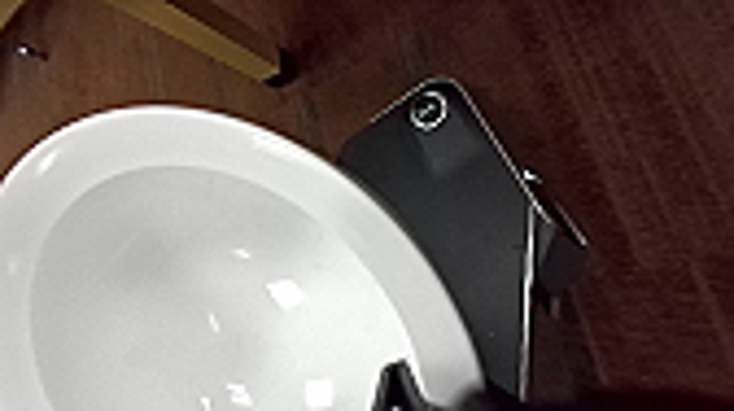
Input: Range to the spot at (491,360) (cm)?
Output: 46.5 cm.
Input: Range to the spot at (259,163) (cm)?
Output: 15.0 cm.
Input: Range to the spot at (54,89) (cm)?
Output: 180.5 cm.
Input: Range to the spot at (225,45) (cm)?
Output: 87.4 cm.
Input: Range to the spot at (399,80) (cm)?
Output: 90.7 cm.
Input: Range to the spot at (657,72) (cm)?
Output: 66.6 cm.
